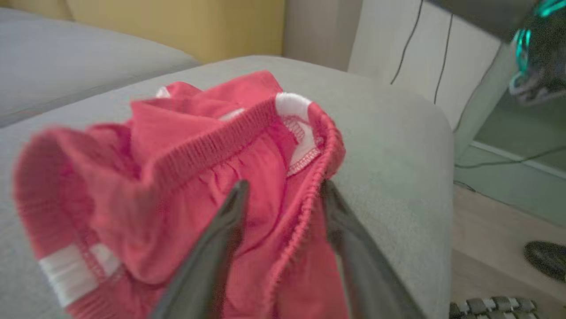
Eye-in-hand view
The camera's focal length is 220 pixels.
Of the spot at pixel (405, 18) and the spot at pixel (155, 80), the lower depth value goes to the spot at pixel (155, 80).
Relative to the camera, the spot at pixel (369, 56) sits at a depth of 91.8 cm.
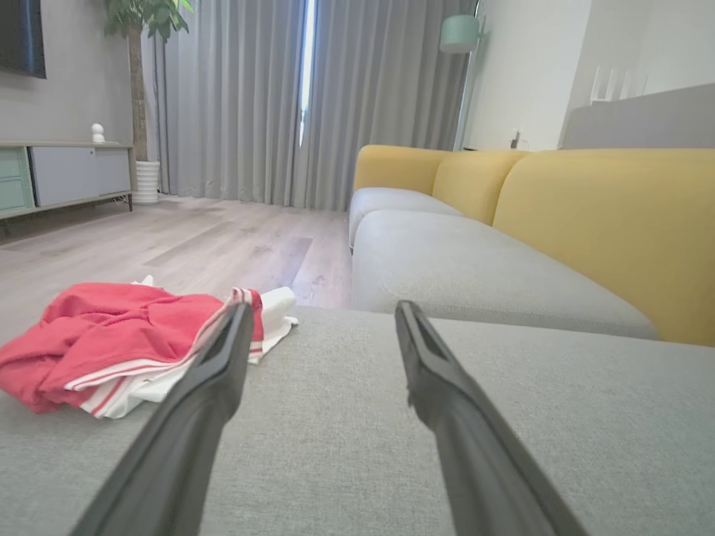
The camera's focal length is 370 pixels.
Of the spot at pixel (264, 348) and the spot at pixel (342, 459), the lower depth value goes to the spot at pixel (342, 459).
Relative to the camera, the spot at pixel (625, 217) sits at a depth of 93.7 cm.
